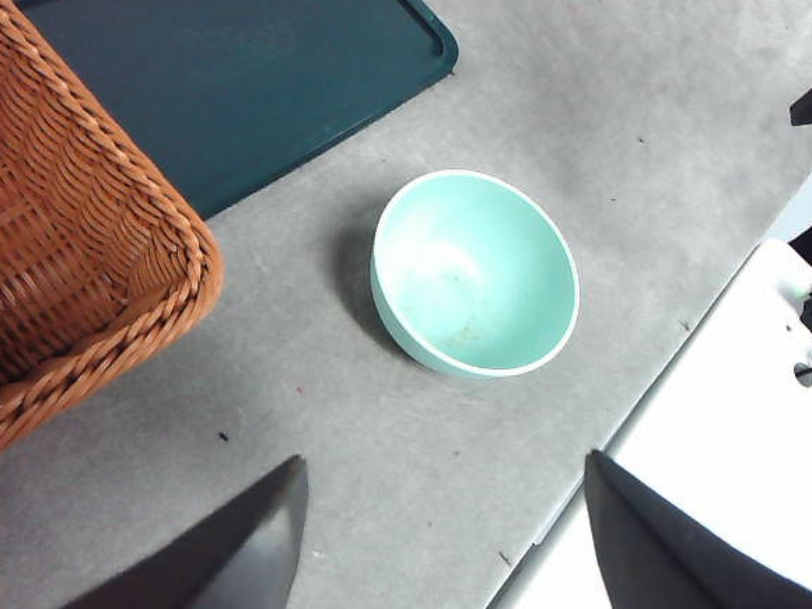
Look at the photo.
the bowl at (473, 276) or the wicker basket at (107, 268) closer to fingers
Use a full sentence.
Given the bowl at (473, 276) and the wicker basket at (107, 268), the closer one to the gripper is the wicker basket.
